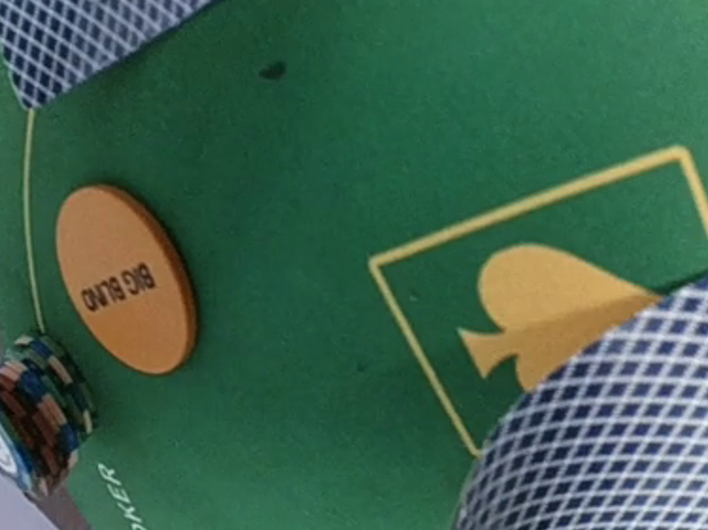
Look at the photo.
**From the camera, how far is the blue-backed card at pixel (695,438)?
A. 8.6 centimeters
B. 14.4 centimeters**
A

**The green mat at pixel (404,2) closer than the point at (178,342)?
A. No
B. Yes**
B

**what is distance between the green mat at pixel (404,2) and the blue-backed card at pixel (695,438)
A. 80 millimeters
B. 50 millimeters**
A

